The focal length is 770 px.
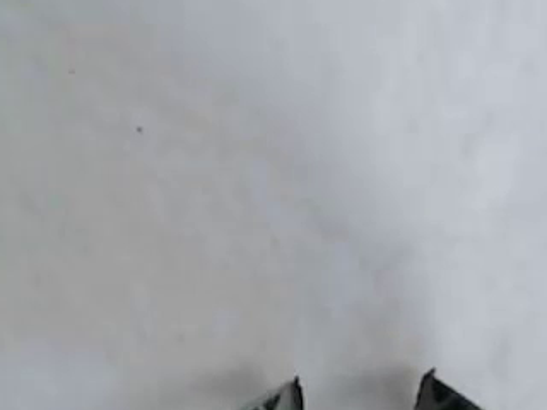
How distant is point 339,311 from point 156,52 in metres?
0.050

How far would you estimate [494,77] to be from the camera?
0.400 ft

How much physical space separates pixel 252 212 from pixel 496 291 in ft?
0.138

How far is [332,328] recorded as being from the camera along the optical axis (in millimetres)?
126

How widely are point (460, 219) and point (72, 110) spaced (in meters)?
0.064

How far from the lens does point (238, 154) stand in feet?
0.413

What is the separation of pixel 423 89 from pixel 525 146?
0.019m

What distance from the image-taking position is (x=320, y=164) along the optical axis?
0.410ft

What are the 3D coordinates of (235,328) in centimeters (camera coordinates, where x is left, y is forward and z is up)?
(0.6, 12.7, -2.0)

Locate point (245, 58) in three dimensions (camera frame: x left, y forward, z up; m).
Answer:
(0.004, 0.125, 0.023)

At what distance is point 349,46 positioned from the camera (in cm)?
12.4

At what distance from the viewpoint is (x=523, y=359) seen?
0.124 meters

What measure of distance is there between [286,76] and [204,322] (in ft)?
0.138

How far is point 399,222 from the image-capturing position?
0.408ft

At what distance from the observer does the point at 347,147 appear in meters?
0.124

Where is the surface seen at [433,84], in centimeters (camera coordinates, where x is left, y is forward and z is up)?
(-2.5, 12.3, 1.9)

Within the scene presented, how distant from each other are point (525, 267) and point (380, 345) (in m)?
0.027

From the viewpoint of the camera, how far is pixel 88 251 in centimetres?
12.9
